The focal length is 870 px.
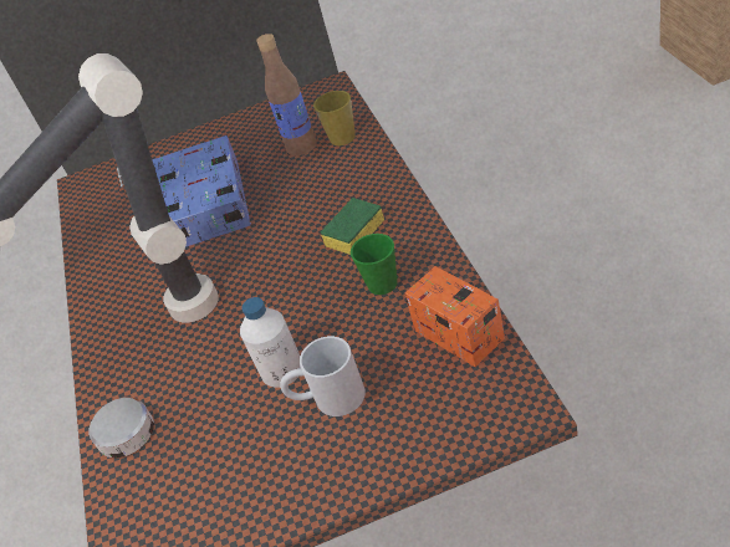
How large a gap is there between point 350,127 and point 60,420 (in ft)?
3.846

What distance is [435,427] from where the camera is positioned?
112.4cm

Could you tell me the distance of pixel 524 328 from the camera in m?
2.093

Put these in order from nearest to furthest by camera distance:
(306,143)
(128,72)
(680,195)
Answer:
1. (128,72)
2. (306,143)
3. (680,195)

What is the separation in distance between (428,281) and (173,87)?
0.949 m

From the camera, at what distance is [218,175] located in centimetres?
153.5

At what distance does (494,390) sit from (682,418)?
0.854 metres

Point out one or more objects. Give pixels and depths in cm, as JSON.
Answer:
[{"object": "bottle", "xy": [269, 342], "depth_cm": 117.0}, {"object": "cup", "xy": [336, 116], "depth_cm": 156.8}, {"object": "box", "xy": [203, 190], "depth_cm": 151.3}]

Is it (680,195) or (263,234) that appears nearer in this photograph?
(263,234)

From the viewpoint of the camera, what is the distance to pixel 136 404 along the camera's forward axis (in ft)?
4.011

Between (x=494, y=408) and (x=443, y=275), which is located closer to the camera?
(x=494, y=408)

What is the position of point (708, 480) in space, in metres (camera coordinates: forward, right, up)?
(1.712, 0.677, -0.409)

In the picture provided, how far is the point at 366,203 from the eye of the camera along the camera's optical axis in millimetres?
1431

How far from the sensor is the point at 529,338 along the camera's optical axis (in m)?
2.068

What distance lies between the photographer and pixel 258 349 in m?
1.178

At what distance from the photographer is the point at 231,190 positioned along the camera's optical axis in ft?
4.900

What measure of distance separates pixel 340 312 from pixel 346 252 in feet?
0.422

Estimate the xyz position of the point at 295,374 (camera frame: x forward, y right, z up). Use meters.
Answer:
(1.144, -0.092, -0.134)
